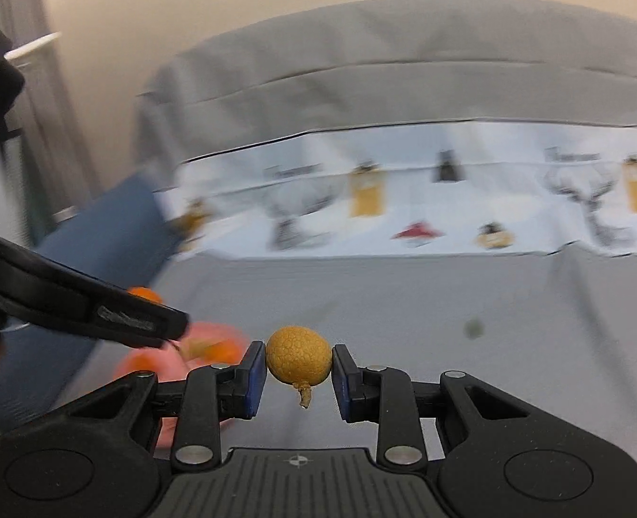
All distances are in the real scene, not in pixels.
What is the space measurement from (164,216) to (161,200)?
0.126 ft

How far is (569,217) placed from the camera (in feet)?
1.761

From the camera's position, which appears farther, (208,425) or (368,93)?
(368,93)

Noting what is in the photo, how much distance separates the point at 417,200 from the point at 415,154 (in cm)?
9.5

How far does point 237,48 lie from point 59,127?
679 millimetres

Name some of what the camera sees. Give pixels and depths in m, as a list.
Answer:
- small rough yellow-brown fruit (299, 361): 0.131 m

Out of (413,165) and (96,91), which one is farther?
(96,91)

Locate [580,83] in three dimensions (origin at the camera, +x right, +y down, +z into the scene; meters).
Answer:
(0.566, -0.377, 0.538)

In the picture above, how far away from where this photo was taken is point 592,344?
1.106 feet

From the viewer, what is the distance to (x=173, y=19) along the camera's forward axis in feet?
2.473

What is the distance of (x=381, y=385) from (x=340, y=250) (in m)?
0.538

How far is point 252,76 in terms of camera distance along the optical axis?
2.209 ft

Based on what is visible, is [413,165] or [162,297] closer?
[162,297]

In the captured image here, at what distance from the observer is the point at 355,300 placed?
51.4 centimetres

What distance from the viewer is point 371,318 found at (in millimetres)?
474

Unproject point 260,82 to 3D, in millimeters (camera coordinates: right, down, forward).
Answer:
(-118, -369, 675)

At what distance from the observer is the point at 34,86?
72.7 centimetres

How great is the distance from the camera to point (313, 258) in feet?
2.044
